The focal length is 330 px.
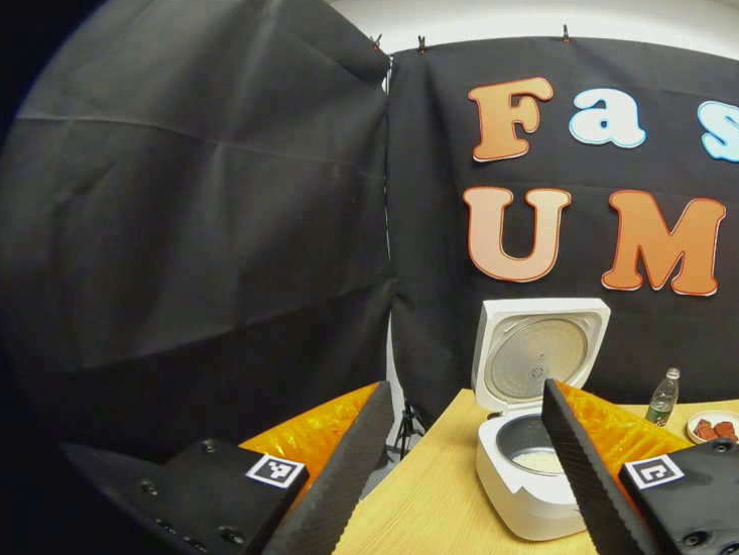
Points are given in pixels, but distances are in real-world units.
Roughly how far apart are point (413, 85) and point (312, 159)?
1.870 feet

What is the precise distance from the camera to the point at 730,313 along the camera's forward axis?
0.44 metres

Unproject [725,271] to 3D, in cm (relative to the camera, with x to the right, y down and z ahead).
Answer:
(91.0, 0.9, 45.2)

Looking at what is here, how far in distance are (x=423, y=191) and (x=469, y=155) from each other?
198mm

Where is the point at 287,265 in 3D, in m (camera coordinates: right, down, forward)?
(-0.197, -0.028, 0.755)

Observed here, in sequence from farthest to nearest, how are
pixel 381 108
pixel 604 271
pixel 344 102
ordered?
pixel 381 108
pixel 344 102
pixel 604 271

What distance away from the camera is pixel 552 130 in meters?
0.73

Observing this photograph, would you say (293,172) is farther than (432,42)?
No

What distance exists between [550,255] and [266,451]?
2.855 ft

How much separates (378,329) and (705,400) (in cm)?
109.4

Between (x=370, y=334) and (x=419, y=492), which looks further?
(x=370, y=334)

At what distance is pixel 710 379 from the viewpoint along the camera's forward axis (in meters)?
0.48

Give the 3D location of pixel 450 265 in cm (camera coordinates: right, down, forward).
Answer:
(25.9, -4.2, 101.4)

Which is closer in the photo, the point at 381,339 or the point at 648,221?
the point at 648,221

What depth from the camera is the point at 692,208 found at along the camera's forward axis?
50.3 centimetres

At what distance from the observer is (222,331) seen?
613 millimetres

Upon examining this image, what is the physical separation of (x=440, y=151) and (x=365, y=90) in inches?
14.71

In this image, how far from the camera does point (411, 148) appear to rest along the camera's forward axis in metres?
1.01

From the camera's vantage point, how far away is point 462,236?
95.4 cm

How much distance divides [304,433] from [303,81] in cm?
90.8

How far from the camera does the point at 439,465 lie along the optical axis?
545mm

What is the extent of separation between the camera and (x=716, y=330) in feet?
1.55

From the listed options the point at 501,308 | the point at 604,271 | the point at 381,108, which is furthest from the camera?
the point at 381,108
